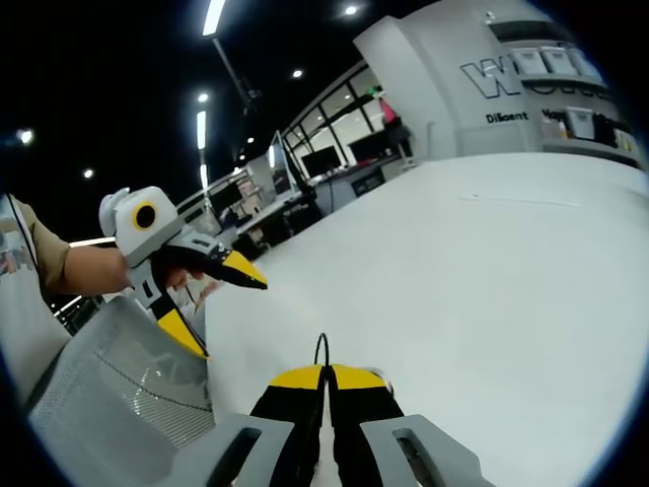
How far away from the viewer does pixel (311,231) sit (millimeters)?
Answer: 650
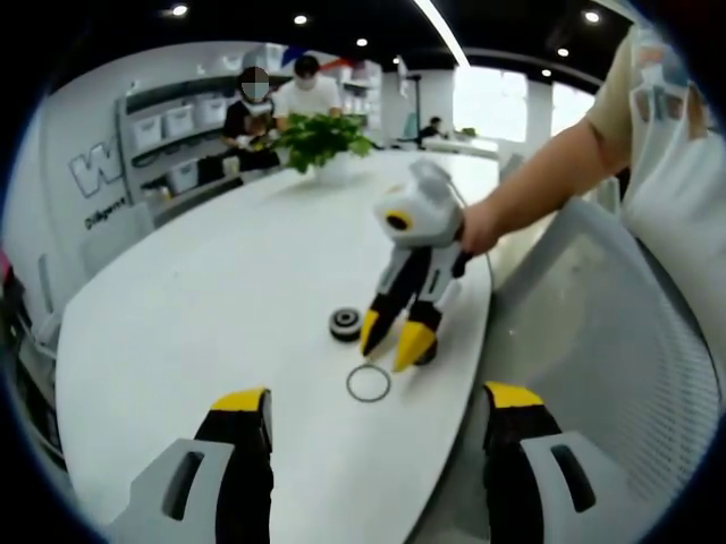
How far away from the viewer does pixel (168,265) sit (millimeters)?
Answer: 455
